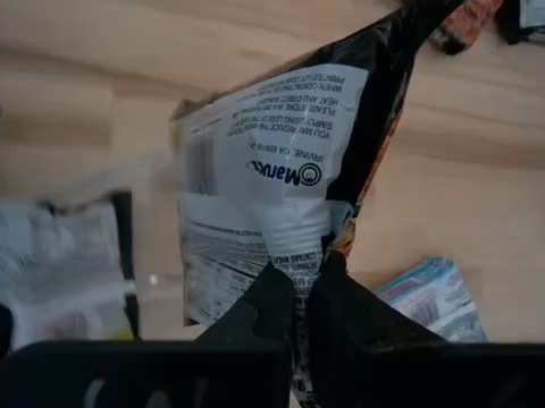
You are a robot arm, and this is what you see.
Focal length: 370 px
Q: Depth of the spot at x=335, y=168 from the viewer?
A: roughly 9.0 cm
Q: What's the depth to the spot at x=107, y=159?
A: roughly 25.6 cm
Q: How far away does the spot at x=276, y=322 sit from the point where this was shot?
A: roughly 6.4 cm
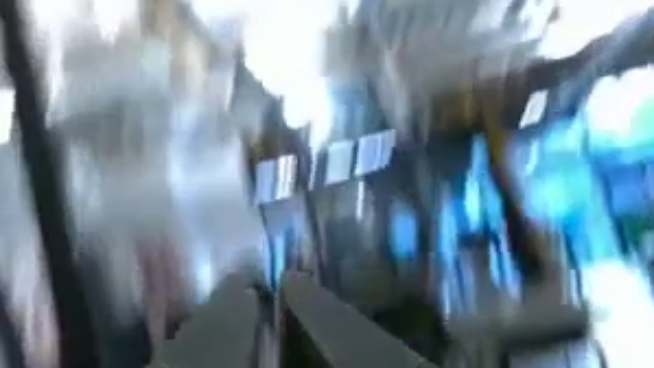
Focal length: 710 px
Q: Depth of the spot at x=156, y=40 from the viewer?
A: roughly 391.9 cm
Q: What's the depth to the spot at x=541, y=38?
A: roughly 489.0 cm
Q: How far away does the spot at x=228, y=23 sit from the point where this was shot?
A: roughly 410.4 cm
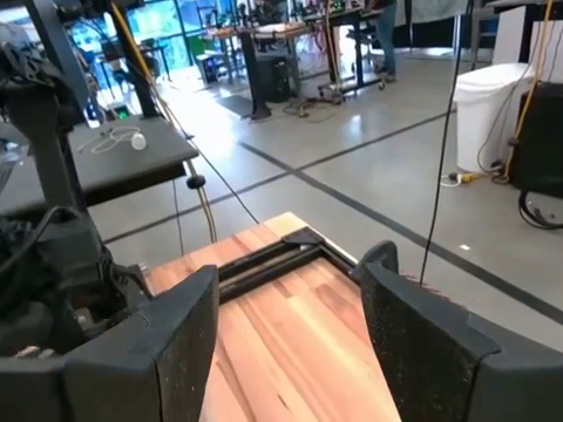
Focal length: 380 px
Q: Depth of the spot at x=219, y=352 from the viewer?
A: roughly 53.6 cm
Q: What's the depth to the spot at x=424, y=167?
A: roughly 278.0 cm
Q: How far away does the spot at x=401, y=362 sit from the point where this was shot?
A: roughly 8.4 cm
